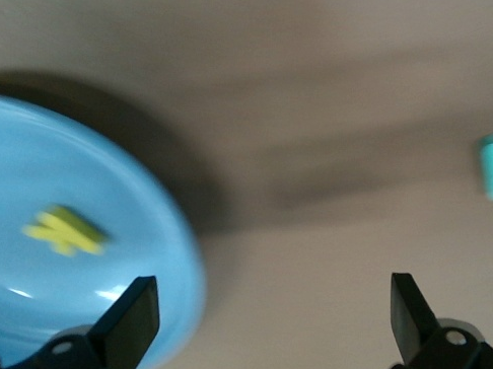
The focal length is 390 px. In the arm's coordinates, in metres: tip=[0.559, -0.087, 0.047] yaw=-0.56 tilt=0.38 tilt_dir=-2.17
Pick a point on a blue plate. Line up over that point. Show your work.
Blue plate: at (126, 190)
Spot straight below the gripper: (283, 202)
Gap right in the picture ≈ -0.079 m
Gap up in the picture ≈ 0.015 m
Picture right, in the arm's axes = (cos(yaw), sin(yaw)) = (cos(-0.56), sin(-0.56)) = (0.847, -0.531)
Picture up, in the arm's axes = (-sin(yaw), cos(yaw)) = (0.531, 0.847)
Move = gap right · picture right + gap up · picture up = -0.079 · (0.847, -0.531) + 0.015 · (0.531, 0.847) = (-0.059, 0.055) m
New position = tip + move = (0.559, -0.087) + (-0.059, 0.055) = (0.500, -0.032) m
Length of the move = √((-0.059)² + 0.055²) = 0.081 m
Already lined up (within 0.02 m)? 0.081 ≥ 0.02, so no
